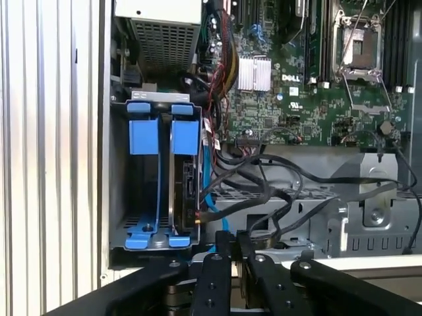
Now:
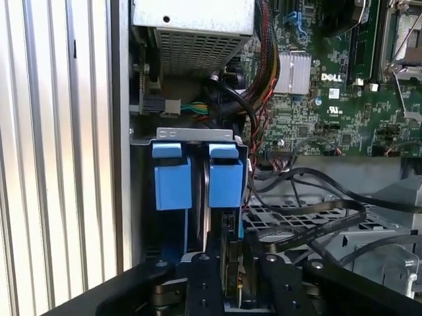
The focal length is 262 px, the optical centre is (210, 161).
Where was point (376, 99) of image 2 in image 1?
[331, 96]
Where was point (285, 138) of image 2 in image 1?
[253, 129]
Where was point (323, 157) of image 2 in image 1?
[288, 146]
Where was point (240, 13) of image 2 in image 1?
[191, 9]
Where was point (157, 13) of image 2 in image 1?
[132, 9]
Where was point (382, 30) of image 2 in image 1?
[330, 40]
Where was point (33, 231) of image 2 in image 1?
[32, 208]
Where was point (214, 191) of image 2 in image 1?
[175, 140]
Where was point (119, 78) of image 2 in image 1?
[104, 51]
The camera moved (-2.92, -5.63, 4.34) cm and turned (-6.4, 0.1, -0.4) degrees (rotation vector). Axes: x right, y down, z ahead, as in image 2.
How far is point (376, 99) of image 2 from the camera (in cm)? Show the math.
In image 1: (331, 96)
Lens distortion: small
With the camera's turn undone = (331, 96) rotated by (6.4, -0.1, 0.4) degrees = (335, 65)
Disparity in x = 335 - 376 = -41 px
Pixels from centre = 335 - 210 = 125 px
Depth = (focal length · move right - pixels from centre · move ahead) / disparity = (262 · (-2.92) - 125 · 4.34) / (-41) = (-765.04 - 542.5) / (-41) = -1307.54 / (-41) = 31.9 cm
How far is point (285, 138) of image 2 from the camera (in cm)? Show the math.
In image 1: (253, 129)
Lens distortion: small
With the camera's turn undone = (253, 129) rotated by (6.4, -0.1, 0.4) degrees = (254, 99)
Disparity in y = 99 - 138 = -39 px
Pixels from centre = 99 - 161 = -62 px
Depth = (focal length · move down - pixels from centre · move ahead) / disparity = (262 · (-5.63) - (-62) · 4.34) / (-39) = (-1475.06 - (-269.08)) / (-39) = -1205.98 / (-39) = 30.9 cm
